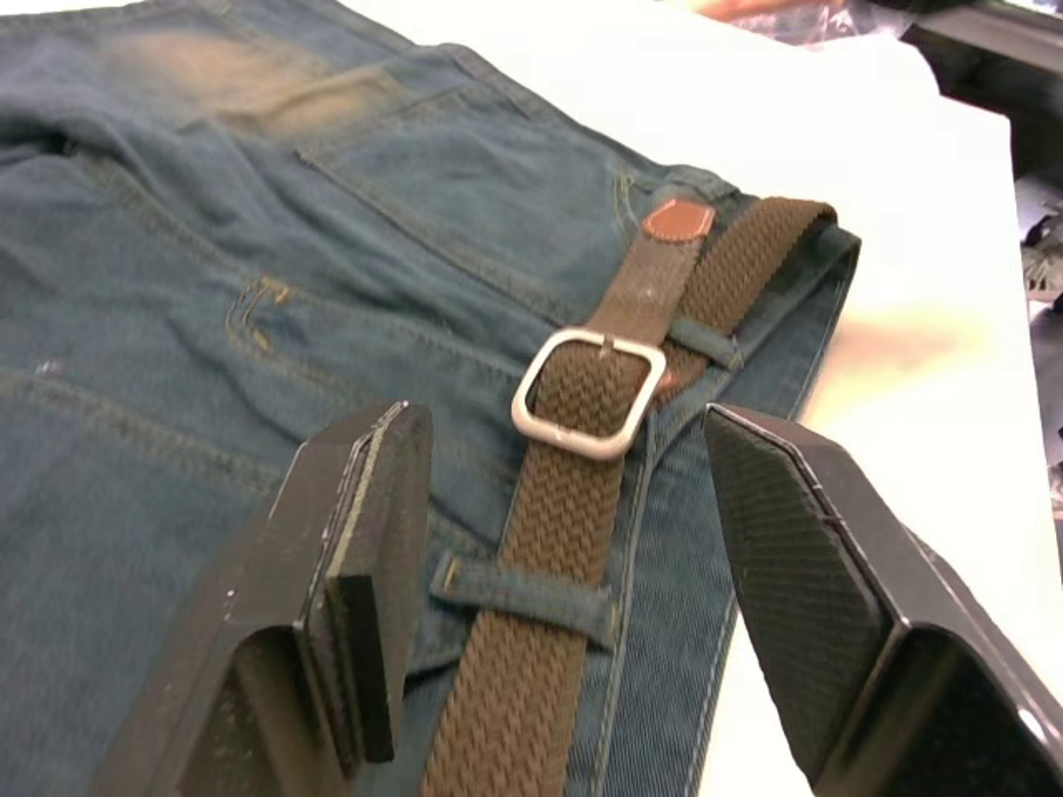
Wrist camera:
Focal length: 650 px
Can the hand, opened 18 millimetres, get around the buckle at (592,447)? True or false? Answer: False.
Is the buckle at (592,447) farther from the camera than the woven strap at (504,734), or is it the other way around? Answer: The buckle.
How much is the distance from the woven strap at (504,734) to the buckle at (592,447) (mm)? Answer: 85 millimetres.
